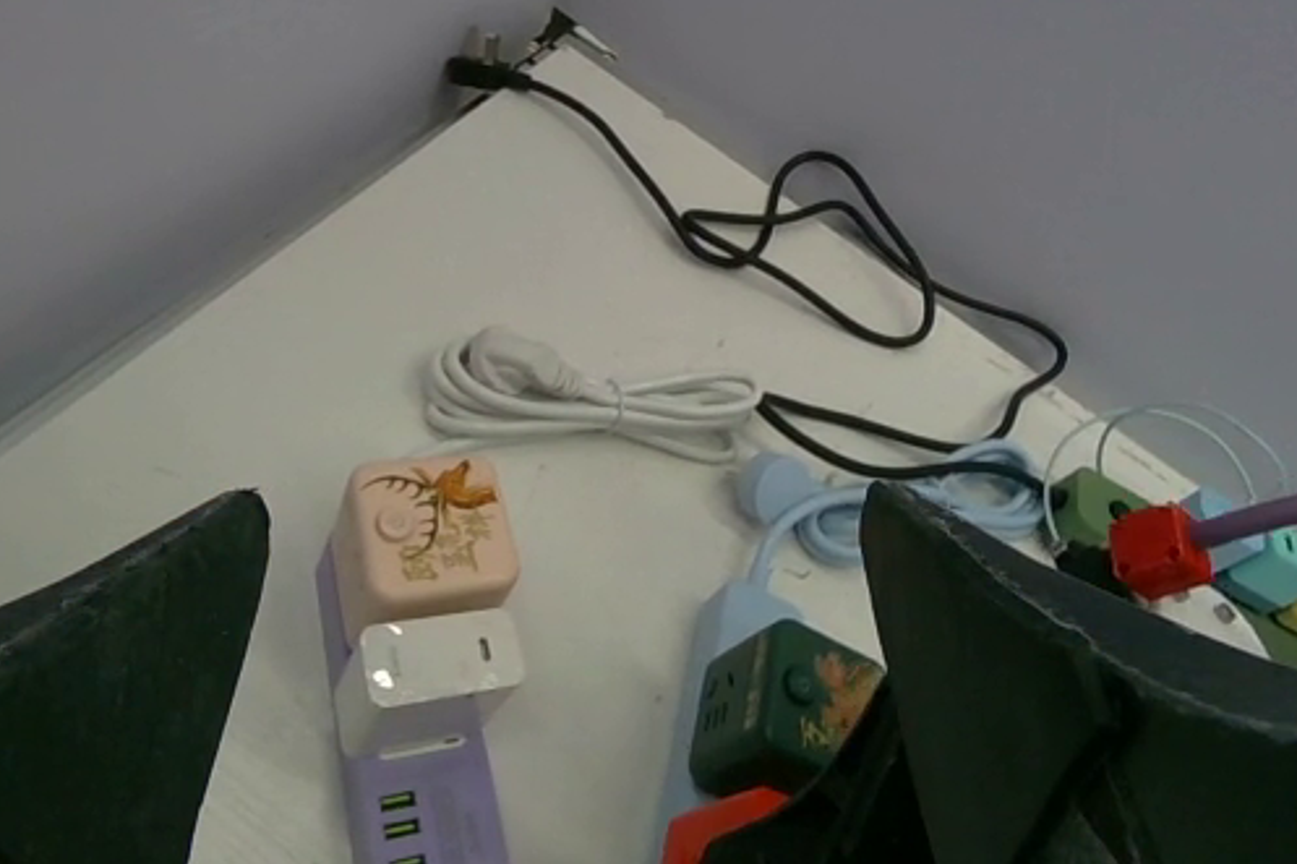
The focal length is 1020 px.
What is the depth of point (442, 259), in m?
0.566
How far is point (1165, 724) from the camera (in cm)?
7.1
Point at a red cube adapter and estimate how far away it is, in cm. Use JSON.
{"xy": [1159, 559], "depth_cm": 25.5}
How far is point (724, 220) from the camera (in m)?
0.669
